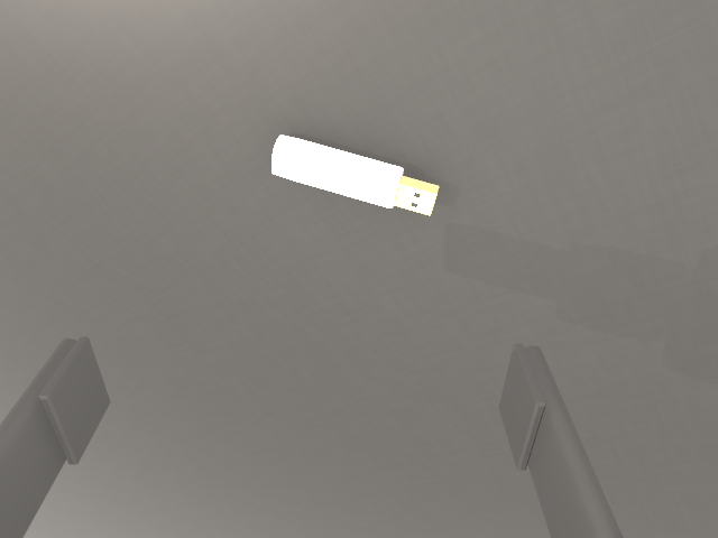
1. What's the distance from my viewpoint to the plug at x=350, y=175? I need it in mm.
The camera is 158 mm from the plug at x=350, y=175.
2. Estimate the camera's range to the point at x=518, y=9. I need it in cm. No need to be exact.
Its depth is about 13 cm.
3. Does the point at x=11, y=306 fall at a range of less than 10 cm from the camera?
No
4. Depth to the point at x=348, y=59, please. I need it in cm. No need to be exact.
Somewhere near 15 cm.
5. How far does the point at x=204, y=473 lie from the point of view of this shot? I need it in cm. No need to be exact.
About 32 cm from the camera.
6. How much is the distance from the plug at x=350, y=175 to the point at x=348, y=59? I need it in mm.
The distance is about 33 mm.
